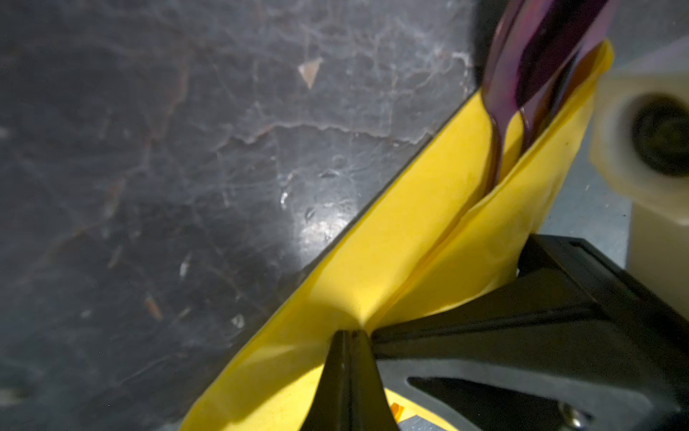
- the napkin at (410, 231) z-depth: 8.8 cm
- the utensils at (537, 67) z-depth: 8.3 cm
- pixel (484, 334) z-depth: 8.4 cm
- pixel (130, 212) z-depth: 5.1 cm
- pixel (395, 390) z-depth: 9.7 cm
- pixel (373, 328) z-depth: 9.7 cm
